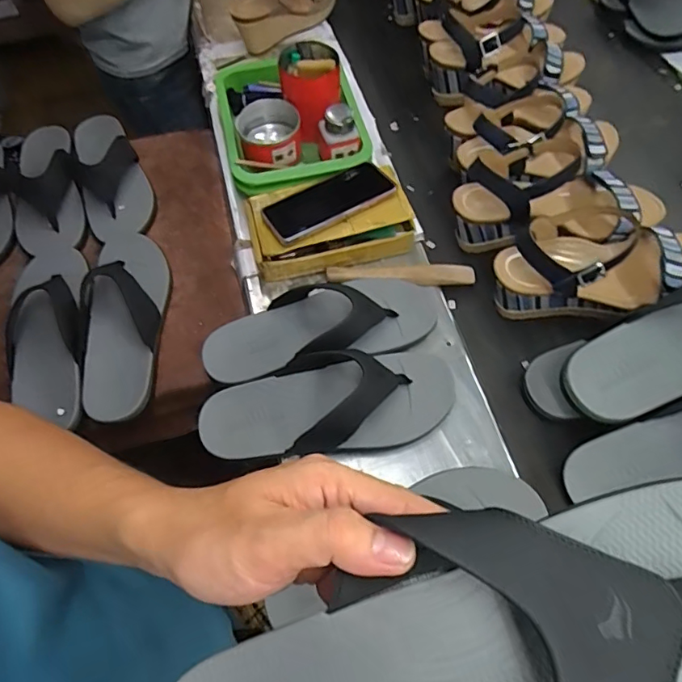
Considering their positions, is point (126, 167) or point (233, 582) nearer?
point (233, 582)

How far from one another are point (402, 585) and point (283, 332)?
0.411 meters

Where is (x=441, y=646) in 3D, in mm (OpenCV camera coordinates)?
(37, 114, 193)

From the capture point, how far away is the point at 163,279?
68.8 cm

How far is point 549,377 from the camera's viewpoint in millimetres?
587

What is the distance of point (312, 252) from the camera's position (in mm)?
630

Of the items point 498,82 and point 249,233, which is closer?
point 249,233

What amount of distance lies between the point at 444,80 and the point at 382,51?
472mm

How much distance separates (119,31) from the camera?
2.959ft

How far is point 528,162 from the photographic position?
65.2 cm

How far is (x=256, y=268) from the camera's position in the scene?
0.659 m

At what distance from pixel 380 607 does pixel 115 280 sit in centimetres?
59.7

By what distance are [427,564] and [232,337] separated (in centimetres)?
42.5

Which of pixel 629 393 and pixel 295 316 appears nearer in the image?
pixel 629 393

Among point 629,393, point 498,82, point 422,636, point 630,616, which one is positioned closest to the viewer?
point 630,616

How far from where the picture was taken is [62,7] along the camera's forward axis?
0.772m

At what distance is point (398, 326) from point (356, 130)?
0.931ft

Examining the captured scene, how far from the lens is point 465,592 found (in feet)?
0.656

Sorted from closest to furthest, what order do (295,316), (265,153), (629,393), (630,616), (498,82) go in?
(630,616) < (629,393) < (295,316) < (265,153) < (498,82)

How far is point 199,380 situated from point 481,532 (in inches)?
20.37

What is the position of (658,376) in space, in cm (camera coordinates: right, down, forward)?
(31.5, 3.5, 51.7)

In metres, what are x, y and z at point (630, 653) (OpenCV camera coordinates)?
(0.092, 0.099, 0.167)

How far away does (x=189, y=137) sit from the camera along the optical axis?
2.805 ft
